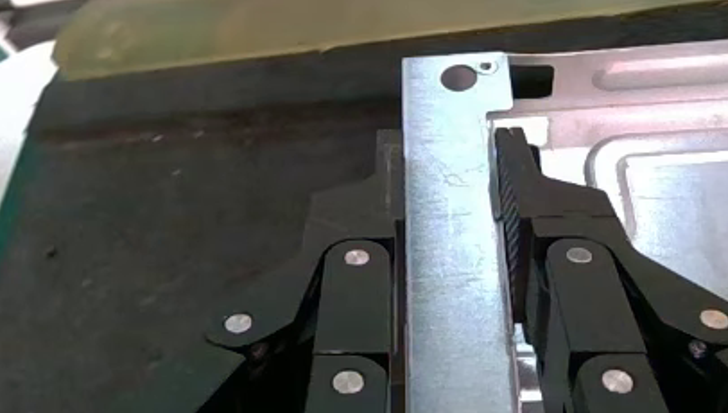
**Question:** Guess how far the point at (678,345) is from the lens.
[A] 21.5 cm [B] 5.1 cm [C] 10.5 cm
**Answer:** C

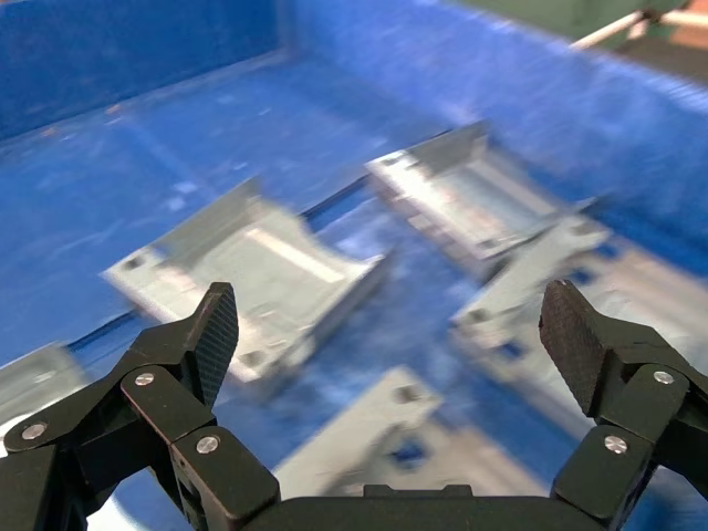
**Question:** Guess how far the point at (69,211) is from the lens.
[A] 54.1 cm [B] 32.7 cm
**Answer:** B

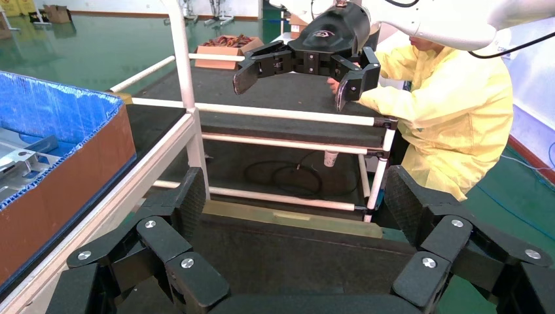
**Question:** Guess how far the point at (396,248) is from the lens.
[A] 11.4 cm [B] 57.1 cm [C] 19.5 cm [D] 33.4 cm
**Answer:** B

